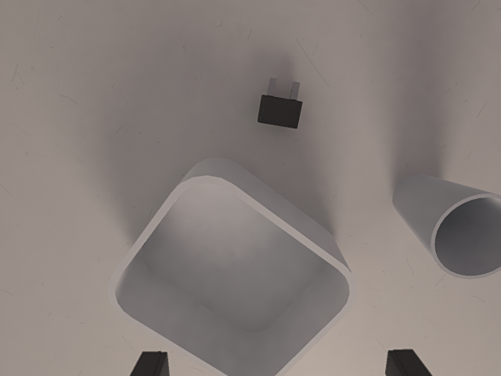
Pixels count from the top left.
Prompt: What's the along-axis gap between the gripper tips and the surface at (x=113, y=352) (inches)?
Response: 8.9

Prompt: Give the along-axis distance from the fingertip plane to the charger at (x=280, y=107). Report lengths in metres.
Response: 0.191

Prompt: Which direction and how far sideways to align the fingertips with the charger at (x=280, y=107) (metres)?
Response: 0.016 to the right

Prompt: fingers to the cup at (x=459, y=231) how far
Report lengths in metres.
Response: 0.250

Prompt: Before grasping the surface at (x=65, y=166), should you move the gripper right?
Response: no

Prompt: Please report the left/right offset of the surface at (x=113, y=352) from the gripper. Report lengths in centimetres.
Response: 18.8 to the left

